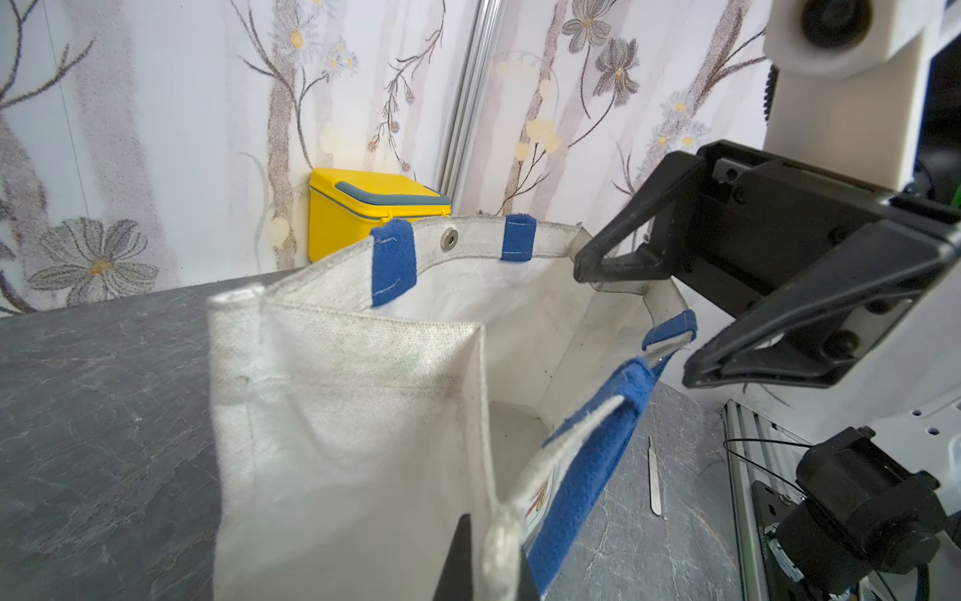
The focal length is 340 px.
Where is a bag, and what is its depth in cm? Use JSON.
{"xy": [408, 372], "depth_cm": 11.5}
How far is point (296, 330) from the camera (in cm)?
10.7
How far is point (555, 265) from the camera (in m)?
0.27
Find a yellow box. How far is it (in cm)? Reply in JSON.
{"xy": [355, 199], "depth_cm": 47.5}
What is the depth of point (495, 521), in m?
0.07
